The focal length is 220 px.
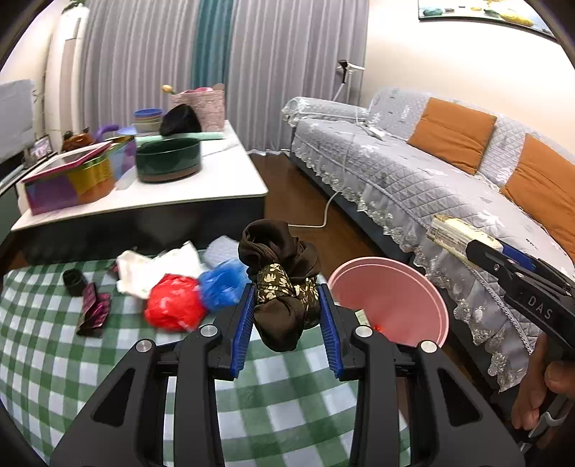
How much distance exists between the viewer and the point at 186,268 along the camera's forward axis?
0.282 m

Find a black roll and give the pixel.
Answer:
(74, 281)

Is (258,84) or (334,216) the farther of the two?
(258,84)

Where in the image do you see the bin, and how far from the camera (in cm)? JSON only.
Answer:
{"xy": [395, 297], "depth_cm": 45.5}

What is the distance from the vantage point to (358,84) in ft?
6.150

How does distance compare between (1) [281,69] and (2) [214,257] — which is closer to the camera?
(2) [214,257]

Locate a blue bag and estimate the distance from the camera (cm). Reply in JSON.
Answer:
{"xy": [224, 283], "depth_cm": 25.4}

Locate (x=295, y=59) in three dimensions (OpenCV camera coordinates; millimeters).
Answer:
(78, -1680, 1636)

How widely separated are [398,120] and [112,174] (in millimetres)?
1718

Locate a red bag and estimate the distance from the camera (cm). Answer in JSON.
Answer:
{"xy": [172, 305], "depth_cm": 22.5}

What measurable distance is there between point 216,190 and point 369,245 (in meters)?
0.789

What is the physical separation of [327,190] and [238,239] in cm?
93.3

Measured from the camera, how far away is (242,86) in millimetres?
1678

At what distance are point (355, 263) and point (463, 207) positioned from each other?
1.207 ft

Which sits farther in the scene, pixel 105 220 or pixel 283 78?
pixel 283 78

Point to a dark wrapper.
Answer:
[93,312]

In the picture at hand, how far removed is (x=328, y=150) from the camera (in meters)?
1.122

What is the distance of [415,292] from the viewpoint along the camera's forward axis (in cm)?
41.2

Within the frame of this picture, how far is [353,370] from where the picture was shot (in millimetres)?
61

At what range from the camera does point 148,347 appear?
0.059 metres

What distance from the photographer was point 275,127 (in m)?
2.004

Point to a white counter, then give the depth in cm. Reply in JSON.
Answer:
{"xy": [215, 183], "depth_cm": 35.9}

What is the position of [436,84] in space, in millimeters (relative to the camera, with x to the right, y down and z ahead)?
(1057, -1072, 1032)
